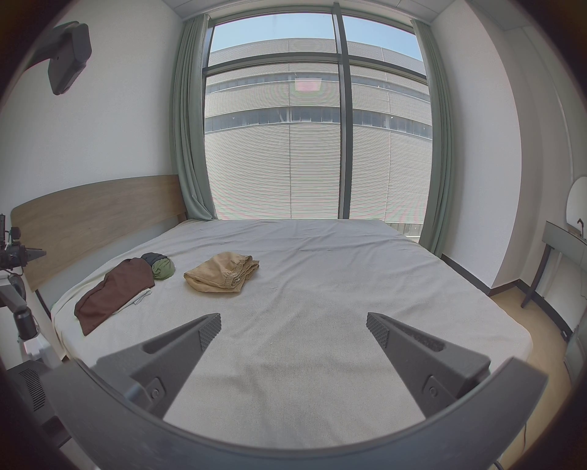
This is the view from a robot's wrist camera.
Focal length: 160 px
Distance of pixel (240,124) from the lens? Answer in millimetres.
1303 millimetres
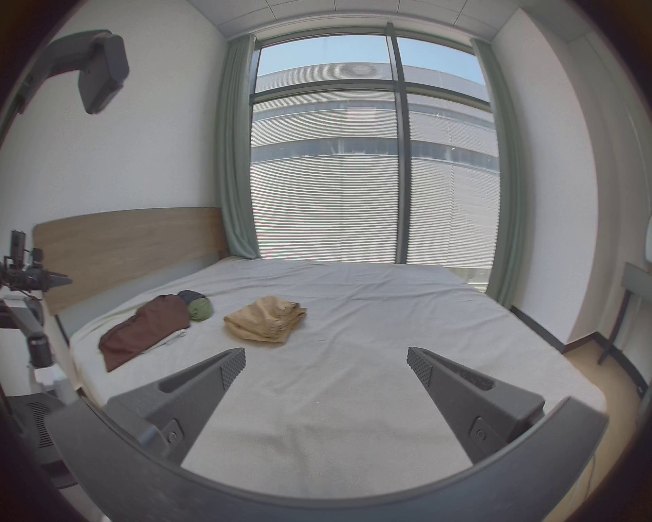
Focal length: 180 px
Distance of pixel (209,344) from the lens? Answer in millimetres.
472 millimetres
